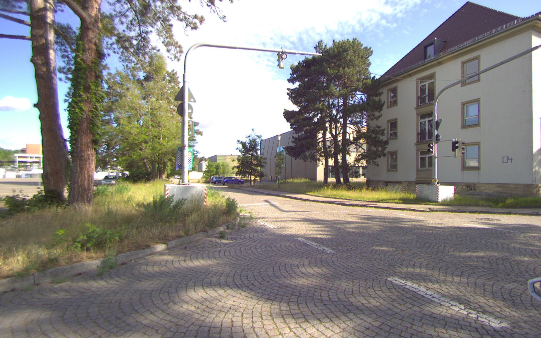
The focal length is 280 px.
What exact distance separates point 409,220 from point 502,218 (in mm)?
3672

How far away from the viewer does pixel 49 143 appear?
9047 mm

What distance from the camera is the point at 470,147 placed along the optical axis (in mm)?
26163

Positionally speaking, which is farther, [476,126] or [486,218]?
[476,126]

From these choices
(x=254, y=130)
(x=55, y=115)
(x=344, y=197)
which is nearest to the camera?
(x=55, y=115)

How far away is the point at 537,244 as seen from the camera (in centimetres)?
609

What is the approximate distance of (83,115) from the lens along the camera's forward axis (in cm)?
862

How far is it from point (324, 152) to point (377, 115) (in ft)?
21.3

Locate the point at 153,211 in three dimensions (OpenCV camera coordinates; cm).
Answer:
(-356, 117, 830)

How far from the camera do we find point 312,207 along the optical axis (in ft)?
41.1

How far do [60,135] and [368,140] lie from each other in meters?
26.2

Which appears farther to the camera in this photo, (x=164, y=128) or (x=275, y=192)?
(x=164, y=128)

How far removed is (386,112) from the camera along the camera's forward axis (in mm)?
31739

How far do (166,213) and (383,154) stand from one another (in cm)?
2910

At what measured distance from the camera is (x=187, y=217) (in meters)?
7.87

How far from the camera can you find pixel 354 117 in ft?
128

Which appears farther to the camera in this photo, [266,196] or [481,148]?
[481,148]

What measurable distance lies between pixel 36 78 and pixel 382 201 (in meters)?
16.2

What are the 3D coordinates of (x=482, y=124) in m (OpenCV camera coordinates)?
(16.92, -3.65, 22.39)

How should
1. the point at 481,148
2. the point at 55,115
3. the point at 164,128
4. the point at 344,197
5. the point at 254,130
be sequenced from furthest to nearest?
the point at 254,130 → the point at 164,128 → the point at 481,148 → the point at 344,197 → the point at 55,115

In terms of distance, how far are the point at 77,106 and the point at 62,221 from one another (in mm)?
3660

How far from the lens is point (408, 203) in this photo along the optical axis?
15.1m

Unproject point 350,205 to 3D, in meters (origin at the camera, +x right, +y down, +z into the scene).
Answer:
(3.98, 1.67, 14.16)
